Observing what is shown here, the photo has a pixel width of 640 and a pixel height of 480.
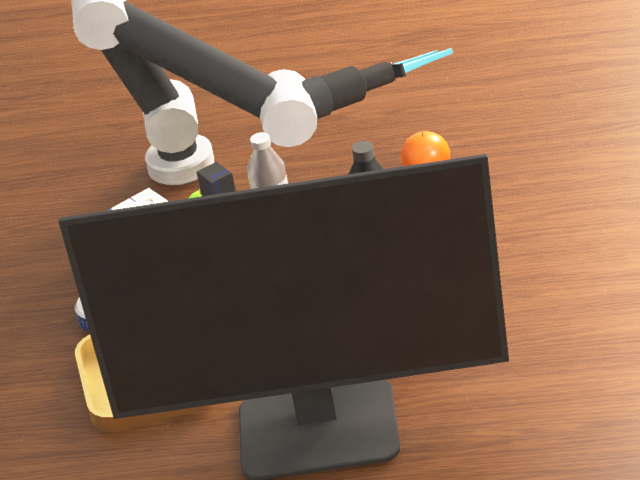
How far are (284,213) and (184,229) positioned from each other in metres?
0.130

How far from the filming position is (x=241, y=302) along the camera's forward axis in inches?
94.64

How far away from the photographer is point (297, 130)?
2.901m

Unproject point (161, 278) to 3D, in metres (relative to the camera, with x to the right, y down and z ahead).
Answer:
(-0.206, 0.050, 2.373)

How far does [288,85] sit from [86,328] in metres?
0.502

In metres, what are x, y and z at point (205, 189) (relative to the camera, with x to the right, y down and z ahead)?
(-0.173, -0.076, 2.759)

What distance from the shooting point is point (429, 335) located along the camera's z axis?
245.5 cm

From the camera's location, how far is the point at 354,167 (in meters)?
2.554

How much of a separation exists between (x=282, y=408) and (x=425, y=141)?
0.595m

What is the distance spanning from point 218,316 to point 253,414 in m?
0.224

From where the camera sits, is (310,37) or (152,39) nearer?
(152,39)

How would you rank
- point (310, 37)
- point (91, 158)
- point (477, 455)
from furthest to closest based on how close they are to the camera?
point (310, 37)
point (91, 158)
point (477, 455)

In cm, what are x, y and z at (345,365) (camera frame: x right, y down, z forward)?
(3.5, 17.0, 247.7)

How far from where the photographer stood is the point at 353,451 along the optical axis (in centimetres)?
249.0

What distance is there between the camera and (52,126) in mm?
3307

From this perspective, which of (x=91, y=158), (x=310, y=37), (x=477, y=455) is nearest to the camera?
(x=477, y=455)

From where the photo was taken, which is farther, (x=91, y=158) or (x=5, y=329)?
(x=91, y=158)

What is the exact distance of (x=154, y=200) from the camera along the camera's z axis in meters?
2.948

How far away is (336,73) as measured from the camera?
296.2 centimetres

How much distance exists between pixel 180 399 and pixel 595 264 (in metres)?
0.687

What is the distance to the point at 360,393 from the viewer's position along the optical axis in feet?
8.479

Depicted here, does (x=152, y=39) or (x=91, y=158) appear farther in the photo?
(x=91, y=158)

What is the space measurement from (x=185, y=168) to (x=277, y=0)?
62.0 centimetres
